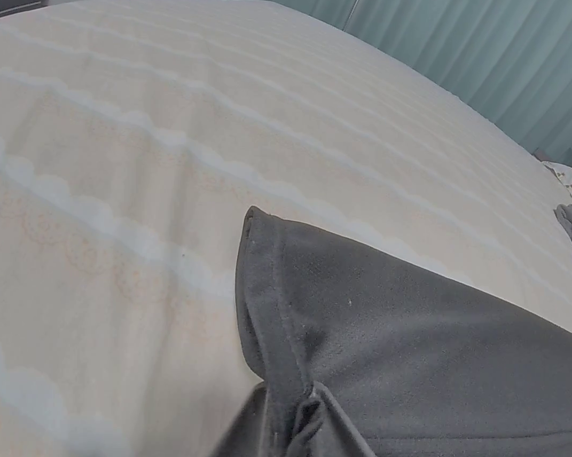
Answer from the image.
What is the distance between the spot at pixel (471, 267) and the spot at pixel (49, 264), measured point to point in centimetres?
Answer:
The segment joining the spot at pixel (471, 267) and the spot at pixel (49, 264) has a length of 27.0 cm.
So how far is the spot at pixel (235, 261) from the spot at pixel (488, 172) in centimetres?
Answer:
The estimated distance from the spot at pixel (488, 172) to the spot at pixel (235, 261) is 46.6 cm.
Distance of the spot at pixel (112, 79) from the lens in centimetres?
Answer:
The picture puts the spot at pixel (112, 79) at a depth of 19.5 cm.
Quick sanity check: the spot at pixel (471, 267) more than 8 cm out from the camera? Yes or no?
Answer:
Yes
